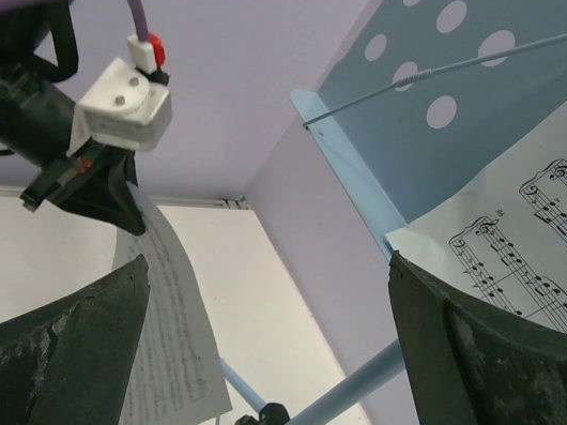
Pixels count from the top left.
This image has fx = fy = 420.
The point at 54,190 has a depth from the camera of 318 millimeters.
The point at 14,355 appears at a camera distance of 75 millimeters.
Depth-wise, of the point at 342,283 and the point at 21,0, the nearer is the point at 21,0.
